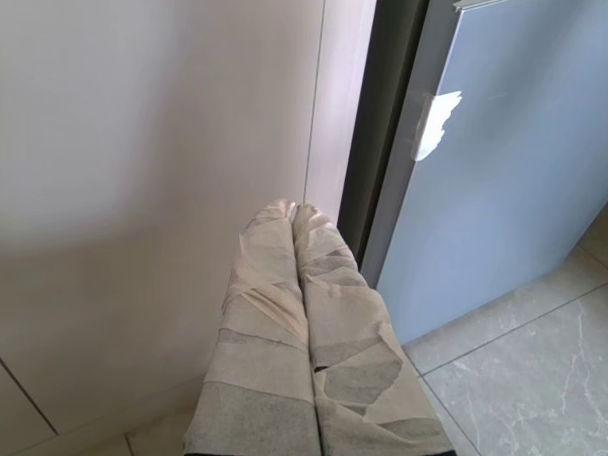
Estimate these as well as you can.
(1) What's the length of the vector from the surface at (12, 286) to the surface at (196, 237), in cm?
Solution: approx. 21.9 cm
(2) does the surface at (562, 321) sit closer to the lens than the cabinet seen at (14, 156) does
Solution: no
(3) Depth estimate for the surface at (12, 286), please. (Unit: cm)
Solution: approx. 50.4 cm
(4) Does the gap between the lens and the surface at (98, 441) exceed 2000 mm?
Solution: no
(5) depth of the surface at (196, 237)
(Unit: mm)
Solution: approx. 636 mm
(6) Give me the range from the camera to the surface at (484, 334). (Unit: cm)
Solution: approx. 117.9 cm
